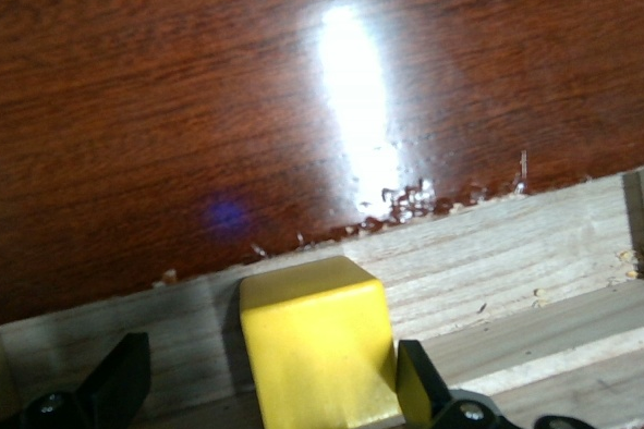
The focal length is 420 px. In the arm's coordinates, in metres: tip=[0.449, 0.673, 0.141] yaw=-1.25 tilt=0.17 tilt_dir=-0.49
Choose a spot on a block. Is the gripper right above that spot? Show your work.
Block: pixel (317, 350)
Going straight down, the gripper lands at: (276, 346)
Offset right in the picture ≈ 0.012 m
Offset up in the picture ≈ 0.005 m
Picture right, in the arm's axes = (cos(yaw), sin(yaw)) = (cos(-1.25), sin(-1.25)) = (0.315, -0.949)
Picture up, in the arm's axes = (-sin(yaw), cos(yaw)) = (0.949, 0.315)
Move = offset right × picture right + offset up × picture up = 0.012 × (0.315, -0.949) + 0.005 × (0.949, 0.315) = (0.009, -0.010) m
Goal = tip + move = (0.449, 0.673) + (0.009, -0.010) = (0.458, 0.663) m
Length of the move = √(0.009² + (-0.010)²) = 0.013 m
Lined up (within 0.02 m)? 0.013 < 0.02, so yes
